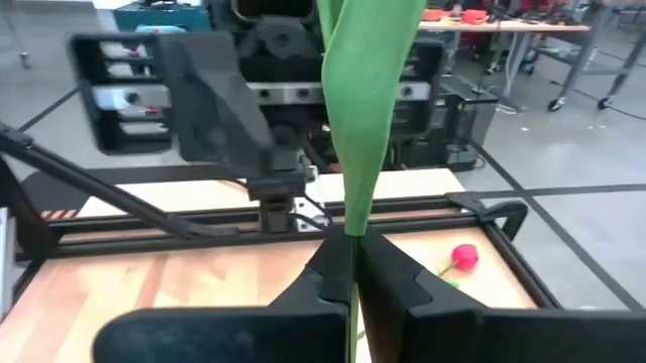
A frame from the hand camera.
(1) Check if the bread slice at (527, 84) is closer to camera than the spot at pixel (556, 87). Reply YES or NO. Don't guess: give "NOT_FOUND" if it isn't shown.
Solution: NOT_FOUND
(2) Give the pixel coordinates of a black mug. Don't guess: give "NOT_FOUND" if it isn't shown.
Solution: NOT_FOUND
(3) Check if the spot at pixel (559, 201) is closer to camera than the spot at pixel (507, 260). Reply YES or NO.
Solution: NO
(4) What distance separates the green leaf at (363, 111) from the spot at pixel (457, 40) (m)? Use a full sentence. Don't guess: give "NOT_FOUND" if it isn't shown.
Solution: Between the green leaf at (363, 111) and the spot at pixel (457, 40), the distance is 4.16 m.
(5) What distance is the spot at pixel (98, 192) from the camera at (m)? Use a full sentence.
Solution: Looking through the camera, the spot at pixel (98, 192) is about 0.44 m away.
